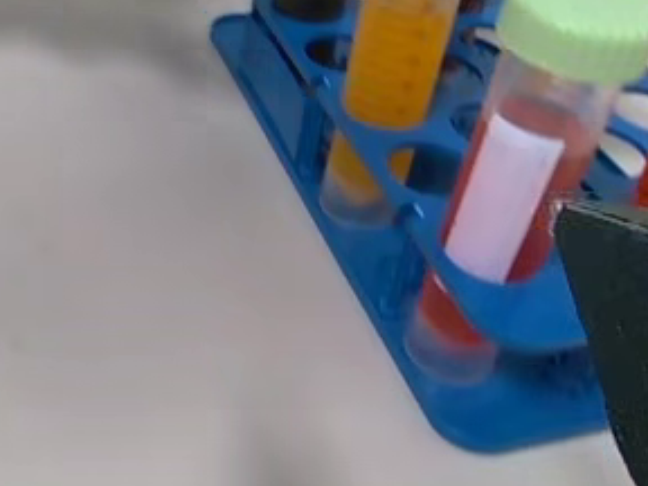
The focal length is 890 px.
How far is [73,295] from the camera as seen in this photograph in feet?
0.862

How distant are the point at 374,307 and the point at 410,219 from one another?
0.141 ft

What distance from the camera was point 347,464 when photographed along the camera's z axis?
0.778 ft

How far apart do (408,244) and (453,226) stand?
0.097ft

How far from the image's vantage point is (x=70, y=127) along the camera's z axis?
326 millimetres

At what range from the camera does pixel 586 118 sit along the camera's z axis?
0.622 feet

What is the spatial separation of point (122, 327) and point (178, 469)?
0.050 meters

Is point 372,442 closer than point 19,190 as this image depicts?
Yes

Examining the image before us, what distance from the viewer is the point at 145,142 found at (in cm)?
32.7

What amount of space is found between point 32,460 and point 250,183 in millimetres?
135

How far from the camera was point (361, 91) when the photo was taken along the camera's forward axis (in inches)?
10.48

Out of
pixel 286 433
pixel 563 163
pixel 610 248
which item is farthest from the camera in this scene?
pixel 286 433

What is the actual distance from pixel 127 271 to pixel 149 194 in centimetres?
3.9

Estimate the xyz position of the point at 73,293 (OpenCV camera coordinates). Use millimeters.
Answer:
(-76, 15, 264)

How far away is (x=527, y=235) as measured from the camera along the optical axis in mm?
212

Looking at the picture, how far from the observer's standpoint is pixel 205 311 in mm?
268

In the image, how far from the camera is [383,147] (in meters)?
0.260

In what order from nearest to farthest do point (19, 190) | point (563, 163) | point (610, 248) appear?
1. point (610, 248)
2. point (563, 163)
3. point (19, 190)

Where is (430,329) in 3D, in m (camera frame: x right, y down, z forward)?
(0.027, 0.023, 0.240)

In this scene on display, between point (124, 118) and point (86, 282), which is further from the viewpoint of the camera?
point (124, 118)

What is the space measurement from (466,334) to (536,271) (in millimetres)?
25

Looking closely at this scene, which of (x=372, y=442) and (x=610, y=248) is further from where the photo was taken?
(x=372, y=442)

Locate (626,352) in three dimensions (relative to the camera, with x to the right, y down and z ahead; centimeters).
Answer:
(3.0, 1.1, 9.4)
